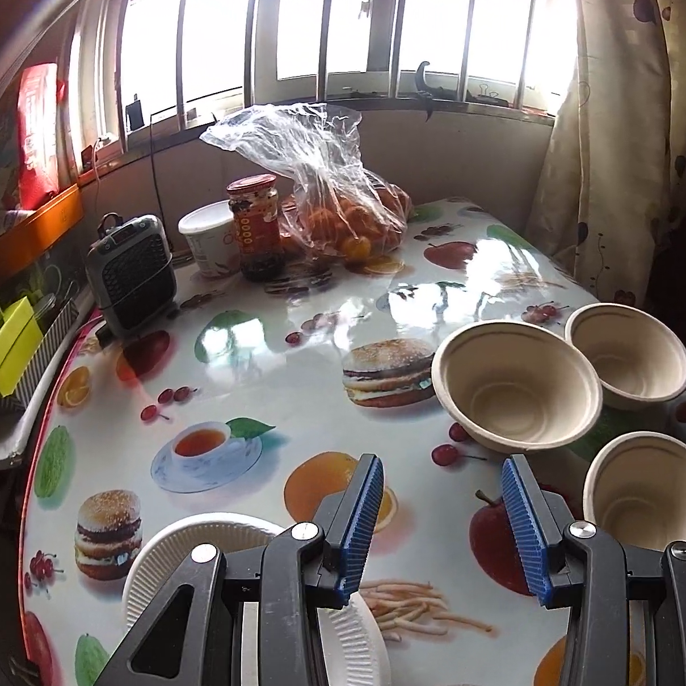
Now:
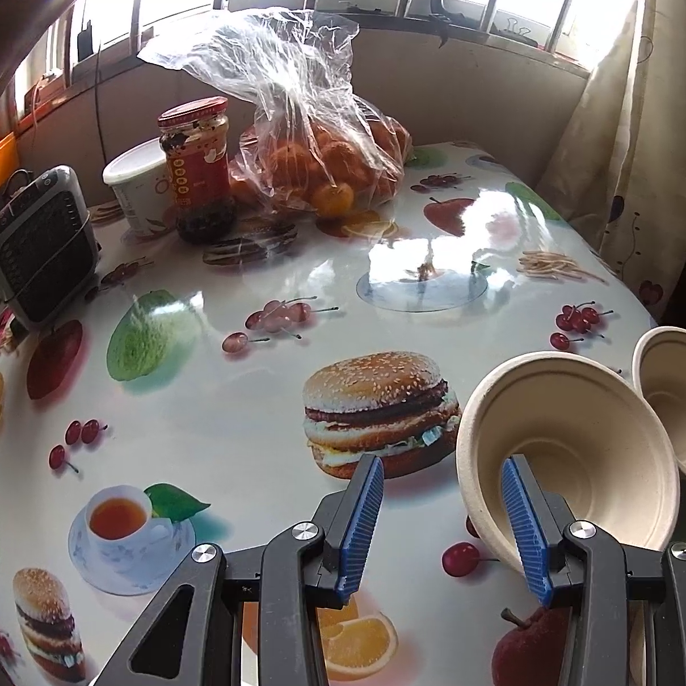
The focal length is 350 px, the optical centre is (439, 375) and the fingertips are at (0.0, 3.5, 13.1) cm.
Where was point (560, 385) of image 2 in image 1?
[509, 342]
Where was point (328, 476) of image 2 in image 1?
[357, 405]
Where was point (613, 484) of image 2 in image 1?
[558, 406]
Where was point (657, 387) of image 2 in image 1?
[604, 351]
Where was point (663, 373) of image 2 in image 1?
[606, 339]
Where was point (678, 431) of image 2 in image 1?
[626, 381]
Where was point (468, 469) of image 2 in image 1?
[445, 394]
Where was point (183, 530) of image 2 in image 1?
[253, 443]
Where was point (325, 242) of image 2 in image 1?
[353, 278]
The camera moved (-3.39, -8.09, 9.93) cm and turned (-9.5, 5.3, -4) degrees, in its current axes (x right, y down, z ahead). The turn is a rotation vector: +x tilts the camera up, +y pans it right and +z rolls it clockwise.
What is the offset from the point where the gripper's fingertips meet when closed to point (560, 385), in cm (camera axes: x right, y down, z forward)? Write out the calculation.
In image 1: (509, 342)
Lens distortion: small
Corrected for the turn = (509, 342) rotated by (9.5, -5.3, 4) degrees = (482, 287)
Shift in y = 287 - 385 = -98 px
Pixels from centre = 287 - 375 = -88 px
Depth = (focal length · move down - pixels from centre · move ahead) / shift = (350 · (-8.09) - (-88) · 9.93) / (-98) = (-2831.5 - (-873.84)) / (-98) = -1957.66 / (-98) = 20.0 cm
Right of the camera ≈ 7.2 cm
Down from the camera ≈ 0.6 cm
Offset = (right, down, depth) - fingertips = (7.2, 0.6, 20.0) - (0.0, 3.5, 13.1) = (7.2, -2.9, 6.9) cm
Between the fingers? no
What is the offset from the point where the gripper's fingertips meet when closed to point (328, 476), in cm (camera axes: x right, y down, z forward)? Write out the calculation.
In image 1: (357, 405)
Lens distortion: small
Corrected for the turn = (357, 405) rotated by (9.5, -5.3, 4) degrees = (322, 340)
Shift in y = 340 - 476 = -136 px
Pixels from centre = 340 - 375 = -35 px
Depth = (focal length · move down - pixels from centre · move ahead) / shift = (350 · (-8.09) - (-35) · 9.93) / (-136) = (-2831.5 - (-347.55)) / (-136) = -2483.95 / (-136) = 18.3 cm
Right of the camera ≈ -6.2 cm
Down from the camera ≈ 5.6 cm
Offset = (right, down, depth) - fingertips = (-6.2, 5.6, 18.3) - (0.0, 3.5, 13.1) = (-6.2, 2.1, 5.2) cm
Between the fingers? no
